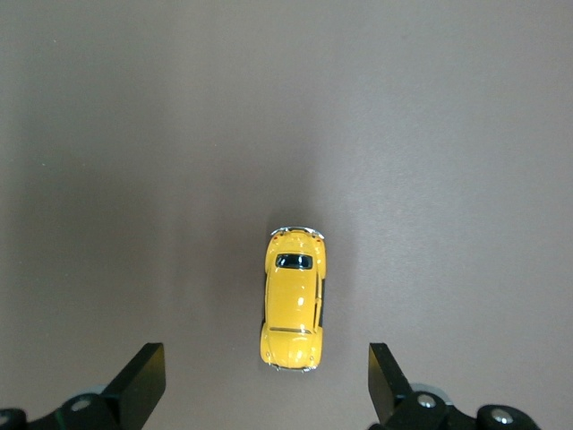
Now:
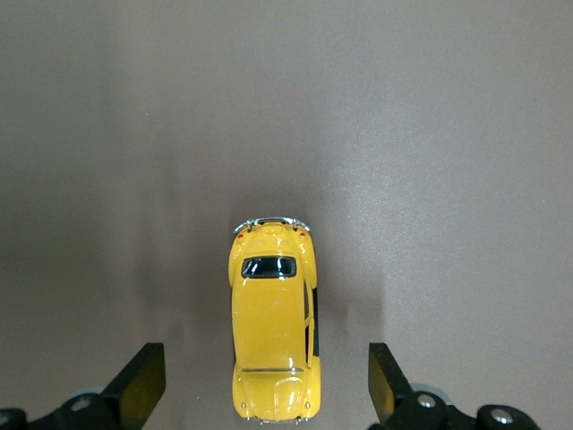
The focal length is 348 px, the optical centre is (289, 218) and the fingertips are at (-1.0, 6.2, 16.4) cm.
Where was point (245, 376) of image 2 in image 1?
[270, 333]
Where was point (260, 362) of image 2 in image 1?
[281, 325]
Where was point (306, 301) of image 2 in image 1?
[317, 287]
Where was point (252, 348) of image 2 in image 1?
[277, 316]
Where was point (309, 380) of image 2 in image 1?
[314, 341]
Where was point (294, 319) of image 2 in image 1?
[307, 299]
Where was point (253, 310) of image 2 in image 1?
[280, 290]
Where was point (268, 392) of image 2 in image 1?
[284, 346]
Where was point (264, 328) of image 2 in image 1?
[287, 302]
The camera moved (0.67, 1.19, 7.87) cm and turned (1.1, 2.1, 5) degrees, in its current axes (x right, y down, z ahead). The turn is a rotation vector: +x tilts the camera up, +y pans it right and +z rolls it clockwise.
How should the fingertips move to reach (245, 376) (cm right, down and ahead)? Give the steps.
Match in image 1: (270, 333)
Lens distortion: small
With the camera's turn undone = (270, 333) rotated by (-1.1, -2.1, -5) degrees = (268, 343)
Parallax in y = 343 − 376 = -33 px
Pixels from centre = 343 − 218 = 125 px
Depth = (focal length × move down − pixels from centre × move ahead) ÷ parallax = (348 × 1.19 − 125 × 7.87) ÷ (-33) = (414.12 − 983.75) ÷ (-33) = -569.63 ÷ (-33) = 17.3 cm
Right of the camera = (x − centre x) × depth ÷ focal length = (245 − 289) × 17.3 ÷ 348 = -2.2 cm
Down from the camera = (y − centre y) × depth ÷ focal length = (376 − 218) × 17.3 ÷ 348 = 7.9 cm
From the fingertips = (right, down, depth) − fingertips = (-2.2, 7.9, 17.3) − (-1.0, 6.2, 16.4) = (-1.2, 1.7, 0.9) cm
Between the fingers? maybe
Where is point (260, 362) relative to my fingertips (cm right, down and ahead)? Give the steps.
Match in image 1: (281, 325)
Lens distortion: small
With the camera's turn undone = (281, 325) rotated by (-1.1, -2.1, -5) degrees = (278, 333)
Parallax in y = 333 − 362 = -29 px
Pixels from centre = 333 − 218 = 115 px
Depth = (focal length × move down − pixels from centre × move ahead) ÷ parallax = (348 × 1.19 − 115 × 7.87) ÷ (-29) = (414.12 − 905.05) ÷ (-29) = -490.93 ÷ (-29) = 16.9 cm
Right of the camera = (x − centre x) × depth ÷ focal length = (260 − 289) × 16.9 ÷ 348 = -1.4 cm
Down from the camera = (y − centre y) × depth ÷ focal length = (362 − 218) × 16.9 ÷ 348 = 7.0 cm
From the fingertips = (right, down, depth) − fingertips = (-1.4, 7.0, 16.9) − (-1.0, 6.2, 16.4) = (-0.4, 0.8, 0.5) cm
Between the fingers? yes
